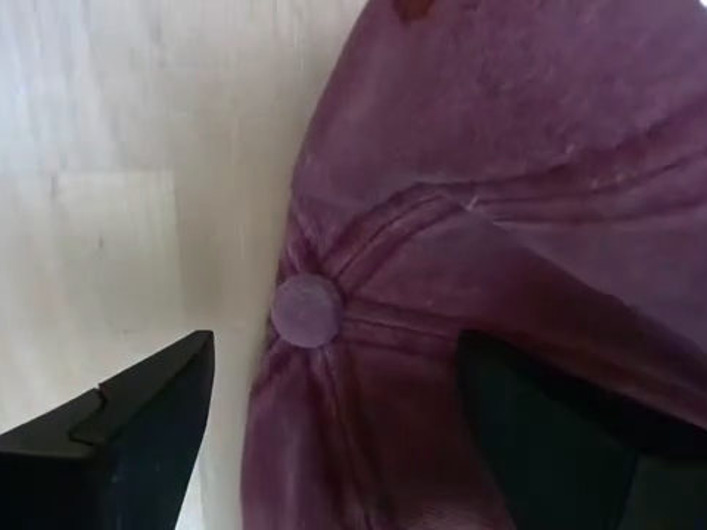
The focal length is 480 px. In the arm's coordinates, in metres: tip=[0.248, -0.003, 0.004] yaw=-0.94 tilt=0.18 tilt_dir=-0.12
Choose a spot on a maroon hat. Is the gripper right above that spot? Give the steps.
Maroon hat: at (526, 203)
Where the gripper would land: (340, 351)
Gap right in the image ≈ 0.036 m
Gap up in the image ≈ 0.034 m
Image right, in the arm's axes = (cos(yaw), sin(yaw)) = (cos(-0.94), sin(-0.94)) = (0.590, -0.808)
Image up, in the arm's axes = (-sin(yaw), cos(yaw)) = (0.808, 0.590)
Move = gap right × image right + gap up × image up = 0.036 × (0.590, -0.808) + 0.034 × (0.808, 0.590) = (0.049, -0.009) m
Target = tip + move = (0.248, -0.003) + (0.049, -0.009) = (0.297, -0.012) m
Distance to move = √(0.049² + (-0.009)²) = 0.050 m
Lined up (within 0.02 m)? 0.050 ≥ 0.02, so no
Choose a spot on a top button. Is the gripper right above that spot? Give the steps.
Top button: at (308, 302)
Where the gripper would land: (340, 351)
Gap right in the image ≈ -0.008 m
Gap up in the image ≈ 0.012 m
Image right, in the arm's axes = (cos(yaw), sin(yaw)) = (cos(-0.94), sin(-0.94)) = (0.590, -0.808)
Image up, in the arm's axes = (-sin(yaw), cos(yaw)) = (0.808, 0.590)
Move = gap right × image right + gap up × image up = -0.008 × (0.590, -0.808) + 0.012 × (0.808, 0.590) = (0.005, 0.014) m
Target = tip + move = (0.248, -0.003) + (0.005, 0.014) = (0.253, 0.011) m
Distance to move = √(0.005² + 0.014²) = 0.015 m
Lined up (within 0.02 m)? 0.015 < 0.02, so yes
